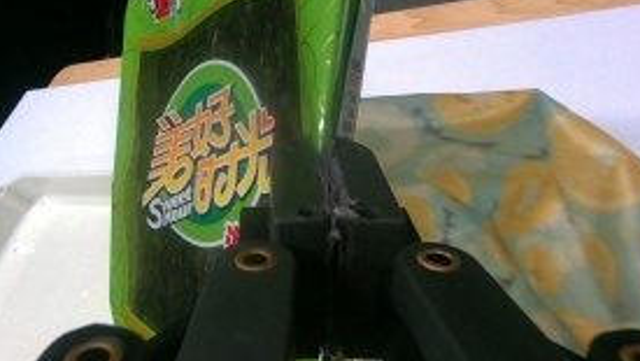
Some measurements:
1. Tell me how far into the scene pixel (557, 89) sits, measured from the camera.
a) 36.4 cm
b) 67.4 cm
a
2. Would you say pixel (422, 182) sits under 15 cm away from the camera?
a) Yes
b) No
b
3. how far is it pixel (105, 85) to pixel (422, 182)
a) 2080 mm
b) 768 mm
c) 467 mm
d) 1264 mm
c
